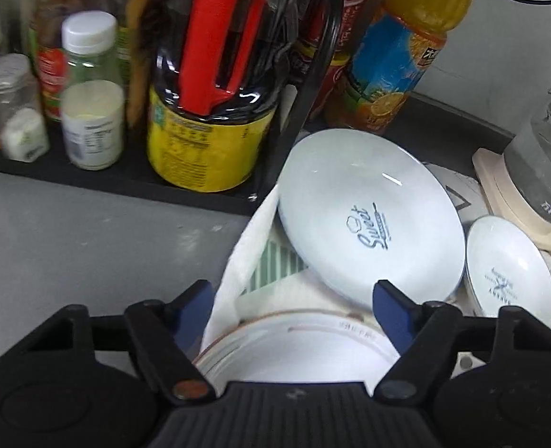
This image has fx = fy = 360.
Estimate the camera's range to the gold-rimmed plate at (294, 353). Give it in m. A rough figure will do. Around 0.24 metres.
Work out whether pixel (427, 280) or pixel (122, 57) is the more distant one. Pixel (427, 280).
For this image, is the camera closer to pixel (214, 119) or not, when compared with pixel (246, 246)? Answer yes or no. Yes.
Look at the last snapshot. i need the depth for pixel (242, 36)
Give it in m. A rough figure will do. Around 0.19 metres.
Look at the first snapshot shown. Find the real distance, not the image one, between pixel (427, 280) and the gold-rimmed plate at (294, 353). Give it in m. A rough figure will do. Around 0.15 metres.
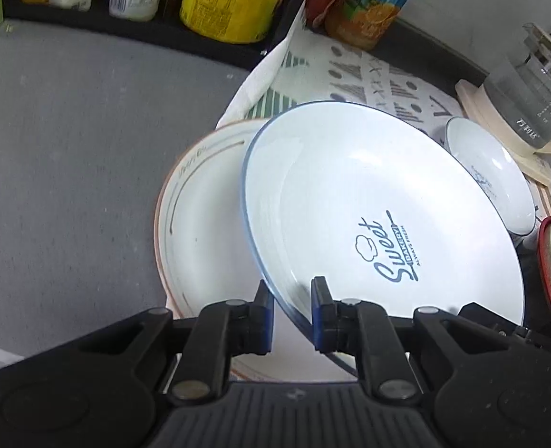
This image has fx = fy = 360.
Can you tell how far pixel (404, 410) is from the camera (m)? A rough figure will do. Around 0.05 metres.
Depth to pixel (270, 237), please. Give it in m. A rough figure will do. Around 0.17 metres.
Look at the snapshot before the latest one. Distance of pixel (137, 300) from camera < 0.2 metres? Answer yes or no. No.
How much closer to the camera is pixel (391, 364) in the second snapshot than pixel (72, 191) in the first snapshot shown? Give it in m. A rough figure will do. 0.20 metres.
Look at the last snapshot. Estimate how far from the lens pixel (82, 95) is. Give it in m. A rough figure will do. Around 0.25 metres.
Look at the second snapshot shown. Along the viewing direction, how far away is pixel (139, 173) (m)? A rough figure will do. Around 0.24 metres.
